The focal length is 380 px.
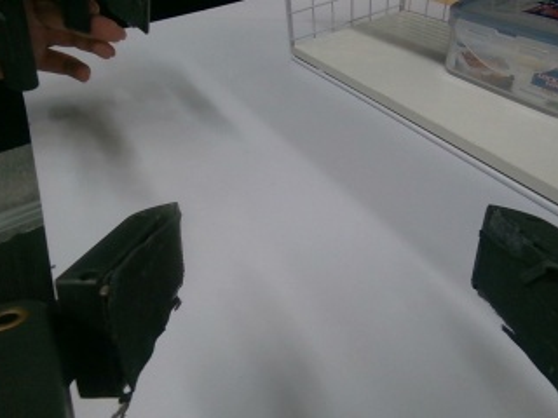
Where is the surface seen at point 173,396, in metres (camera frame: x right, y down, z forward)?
(-0.044, 0.079, 0.161)

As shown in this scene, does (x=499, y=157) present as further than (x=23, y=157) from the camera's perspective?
No

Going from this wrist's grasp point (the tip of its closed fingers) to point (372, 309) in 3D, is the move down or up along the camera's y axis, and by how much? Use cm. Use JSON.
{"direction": "down", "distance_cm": 4.2}

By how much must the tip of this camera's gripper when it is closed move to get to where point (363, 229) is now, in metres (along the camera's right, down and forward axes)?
(0.037, 0.005, 0.106)

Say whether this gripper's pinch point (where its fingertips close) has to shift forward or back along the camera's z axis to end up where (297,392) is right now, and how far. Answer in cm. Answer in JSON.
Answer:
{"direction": "forward", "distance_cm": 4.4}

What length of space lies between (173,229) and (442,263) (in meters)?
0.159

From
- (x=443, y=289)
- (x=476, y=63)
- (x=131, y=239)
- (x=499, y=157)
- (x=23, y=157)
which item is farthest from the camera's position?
(x=23, y=157)

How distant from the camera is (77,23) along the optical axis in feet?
0.921

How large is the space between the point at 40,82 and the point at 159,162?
24.0cm

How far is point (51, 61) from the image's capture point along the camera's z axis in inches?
12.88

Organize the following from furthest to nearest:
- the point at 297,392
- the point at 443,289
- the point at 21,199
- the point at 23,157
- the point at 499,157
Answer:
1. the point at 23,157
2. the point at 21,199
3. the point at 499,157
4. the point at 443,289
5. the point at 297,392

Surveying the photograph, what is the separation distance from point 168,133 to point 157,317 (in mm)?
266

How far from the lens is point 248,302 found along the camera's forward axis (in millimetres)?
191

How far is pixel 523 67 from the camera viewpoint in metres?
0.251

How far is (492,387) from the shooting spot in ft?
0.488

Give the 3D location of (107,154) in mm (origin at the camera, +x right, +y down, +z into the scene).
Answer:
(-136, -43, 304)

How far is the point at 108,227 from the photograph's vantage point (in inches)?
9.46

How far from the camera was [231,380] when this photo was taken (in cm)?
16.3

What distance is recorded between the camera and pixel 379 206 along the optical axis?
230 mm

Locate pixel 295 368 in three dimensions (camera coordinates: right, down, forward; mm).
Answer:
(7, 69, 164)

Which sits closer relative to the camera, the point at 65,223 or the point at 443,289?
the point at 443,289

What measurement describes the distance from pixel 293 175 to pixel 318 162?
0.069 feet

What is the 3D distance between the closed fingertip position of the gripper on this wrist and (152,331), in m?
0.057

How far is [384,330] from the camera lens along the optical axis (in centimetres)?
17.2

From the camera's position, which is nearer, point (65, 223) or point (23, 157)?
point (65, 223)

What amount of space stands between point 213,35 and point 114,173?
0.274 m

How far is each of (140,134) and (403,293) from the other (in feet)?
0.805
